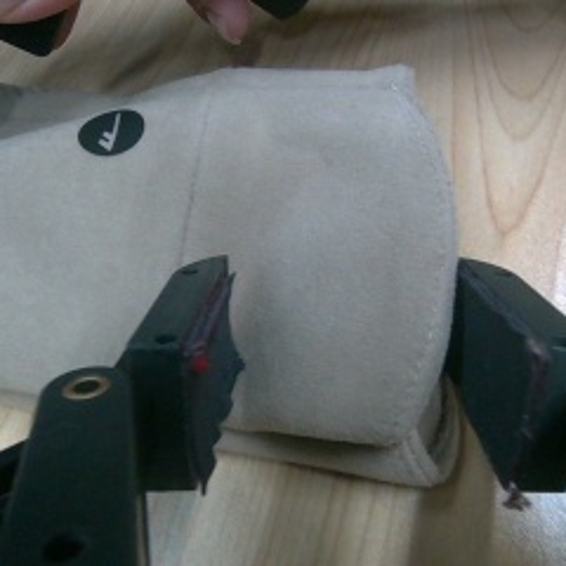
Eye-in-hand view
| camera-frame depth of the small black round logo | 10 centimeters |
